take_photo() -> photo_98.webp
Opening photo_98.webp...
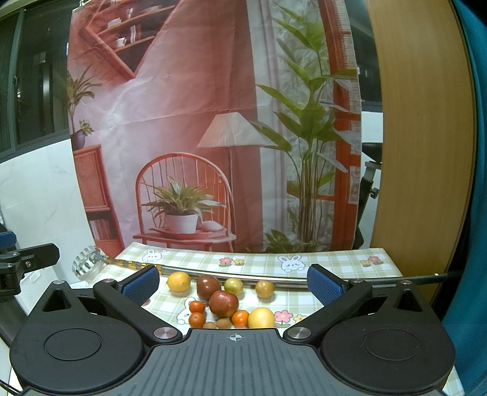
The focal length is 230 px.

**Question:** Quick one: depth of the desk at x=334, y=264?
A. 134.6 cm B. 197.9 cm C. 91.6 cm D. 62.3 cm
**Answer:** D.

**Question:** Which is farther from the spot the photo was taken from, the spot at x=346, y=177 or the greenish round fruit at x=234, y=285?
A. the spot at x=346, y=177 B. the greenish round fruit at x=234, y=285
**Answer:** A.

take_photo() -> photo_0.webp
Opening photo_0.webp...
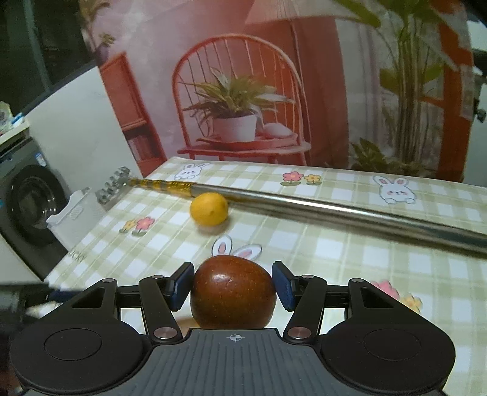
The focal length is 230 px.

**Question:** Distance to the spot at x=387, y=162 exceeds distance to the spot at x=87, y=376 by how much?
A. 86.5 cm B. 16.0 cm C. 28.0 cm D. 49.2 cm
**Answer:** D.

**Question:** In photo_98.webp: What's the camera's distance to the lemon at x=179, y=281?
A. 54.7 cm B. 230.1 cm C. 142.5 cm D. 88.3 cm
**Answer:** A.

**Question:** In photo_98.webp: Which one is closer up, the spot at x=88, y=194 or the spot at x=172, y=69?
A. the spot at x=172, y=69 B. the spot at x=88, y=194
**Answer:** A.

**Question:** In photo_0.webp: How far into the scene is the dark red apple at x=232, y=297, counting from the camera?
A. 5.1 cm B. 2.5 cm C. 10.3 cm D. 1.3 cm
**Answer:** C.

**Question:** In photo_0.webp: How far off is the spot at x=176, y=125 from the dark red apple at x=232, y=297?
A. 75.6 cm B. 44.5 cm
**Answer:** A.

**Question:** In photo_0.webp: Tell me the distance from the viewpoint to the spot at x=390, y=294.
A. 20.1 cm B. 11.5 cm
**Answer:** A.

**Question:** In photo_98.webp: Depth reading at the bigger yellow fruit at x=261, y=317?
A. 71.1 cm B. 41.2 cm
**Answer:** B.

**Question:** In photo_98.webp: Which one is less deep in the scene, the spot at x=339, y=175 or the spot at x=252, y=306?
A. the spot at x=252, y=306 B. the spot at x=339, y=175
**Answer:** A.

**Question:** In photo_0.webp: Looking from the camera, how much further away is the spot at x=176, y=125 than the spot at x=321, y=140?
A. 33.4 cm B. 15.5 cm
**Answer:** B.

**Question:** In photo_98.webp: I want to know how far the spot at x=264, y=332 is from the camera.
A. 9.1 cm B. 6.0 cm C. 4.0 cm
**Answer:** B.

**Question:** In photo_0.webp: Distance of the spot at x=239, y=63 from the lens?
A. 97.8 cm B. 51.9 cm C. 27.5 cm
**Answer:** B.

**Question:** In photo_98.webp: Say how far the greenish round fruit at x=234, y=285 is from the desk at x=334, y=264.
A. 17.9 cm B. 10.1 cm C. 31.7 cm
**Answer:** C.

